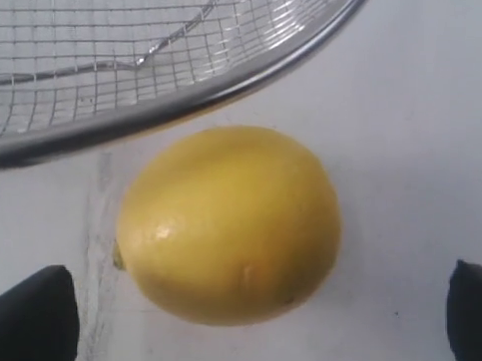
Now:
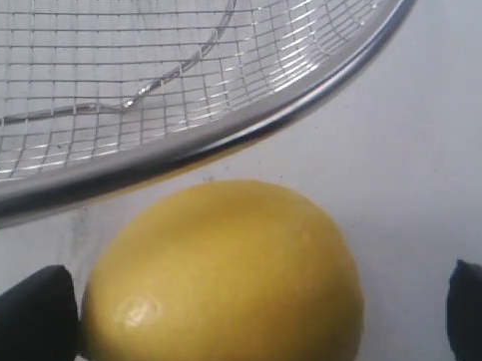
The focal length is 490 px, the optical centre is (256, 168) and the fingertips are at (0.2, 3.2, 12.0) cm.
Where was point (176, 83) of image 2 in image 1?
[181, 42]
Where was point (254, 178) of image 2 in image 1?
[254, 123]
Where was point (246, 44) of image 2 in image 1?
[243, 6]
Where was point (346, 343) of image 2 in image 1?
[328, 252]
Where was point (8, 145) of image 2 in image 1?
[42, 98]
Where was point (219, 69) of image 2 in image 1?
[219, 29]
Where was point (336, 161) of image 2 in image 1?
[323, 109]
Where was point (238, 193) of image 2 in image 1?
[239, 135]
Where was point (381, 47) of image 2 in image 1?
[357, 9]
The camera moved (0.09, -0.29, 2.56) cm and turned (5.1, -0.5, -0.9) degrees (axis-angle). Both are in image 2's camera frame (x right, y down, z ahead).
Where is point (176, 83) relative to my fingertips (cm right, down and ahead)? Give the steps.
In image 1: (181, 42)
Lens distortion: small, but the shift is too small to rely on once the turn is undone
Depth ≈ 16.4 cm
Right of the camera = (x - centre x) × depth / focal length = (176 - 256) × 16.4 / 490 = -2.7 cm
Down from the camera = (y - centre y) × depth / focal length = (83 - 168) × 16.4 / 490 = -2.8 cm
From the fingertips = (right, down, depth) - fingertips = (-2.7, -2.8, 16.4) - (0.2, 3.2, 12.0) = (-2.9, -6.0, 4.4) cm
Between the fingers? no
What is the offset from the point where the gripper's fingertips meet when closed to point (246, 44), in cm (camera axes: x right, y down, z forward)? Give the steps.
In image 1: (243, 6)
Lens distortion: small
Without the rotation = (243, 6) rotated by (-5.1, 0.5, 0.9) degrees = (250, 53)
Disparity in y = 53 - 44 = 9 px, too small to triangulate
Depth ≈ 17.1 cm
Right of the camera = (x - centre x) × depth / focal length = (246 - 256) × 17.1 / 490 = -0.3 cm
Down from the camera = (y - centre y) × depth / focal length = (44 - 168) × 17.1 / 490 = -4.3 cm
From the fingertips = (right, down, depth) - fingertips = (-0.3, -4.3, 17.1) - (0.2, 3.2, 12.0) = (-0.5, -7.5, 5.1) cm
Between the fingers? no
